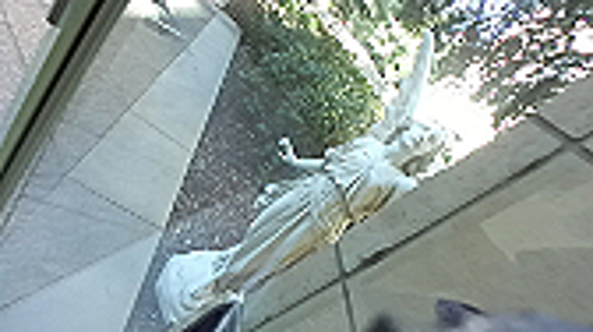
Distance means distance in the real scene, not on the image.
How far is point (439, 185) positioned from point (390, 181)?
526 mm

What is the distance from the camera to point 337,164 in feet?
3.638

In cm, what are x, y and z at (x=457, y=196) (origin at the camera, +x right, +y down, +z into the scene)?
(25.6, 4.7, 50.5)

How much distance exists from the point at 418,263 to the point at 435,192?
0.136 m

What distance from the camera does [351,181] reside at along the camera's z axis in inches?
43.30

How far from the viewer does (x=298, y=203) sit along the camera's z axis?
1.057 m

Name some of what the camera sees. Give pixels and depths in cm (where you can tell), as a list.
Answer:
- whitish winged statue (305, 199): 109.1 cm
- leafy bush (305, 83)

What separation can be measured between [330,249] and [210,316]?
0.523 meters

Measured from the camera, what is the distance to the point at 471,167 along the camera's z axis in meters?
0.520

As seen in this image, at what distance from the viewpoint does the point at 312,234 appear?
1.001 metres

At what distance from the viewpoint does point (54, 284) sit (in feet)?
3.374

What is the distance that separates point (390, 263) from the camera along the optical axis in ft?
1.620

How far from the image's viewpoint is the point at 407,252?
19.16 inches

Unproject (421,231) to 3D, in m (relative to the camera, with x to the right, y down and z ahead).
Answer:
(0.196, 0.101, 0.496)
